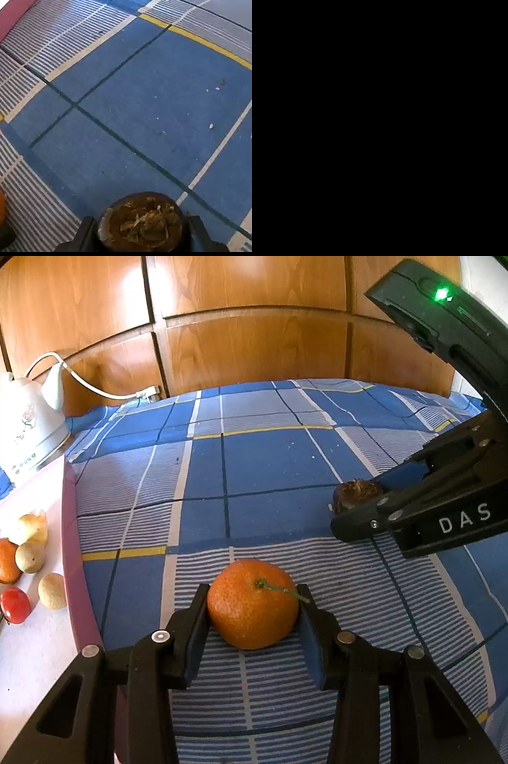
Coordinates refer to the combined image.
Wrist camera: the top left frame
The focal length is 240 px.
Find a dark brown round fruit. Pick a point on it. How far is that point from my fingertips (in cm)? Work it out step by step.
Where the fingertips would meet: pixel (143, 223), depth ≈ 12.9 cm
Dark brown round fruit: pixel (140, 237), depth ≈ 10.0 cm
Forward = object depth - fingertip depth = 10.0 - 12.9 = -2.9 cm
Right of the fingertips ≈ -0.1 cm
Down from the fingertips ≈ -0.2 cm
Straight-line distance = sqrt(forward^2 + right^2 + down^2) = sqrt((-2.9)^2 + (-0.1)^2 + (-0.2)^2) = 2.9 cm
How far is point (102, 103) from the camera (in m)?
0.16
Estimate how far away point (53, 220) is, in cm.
12.9
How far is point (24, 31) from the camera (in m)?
0.21
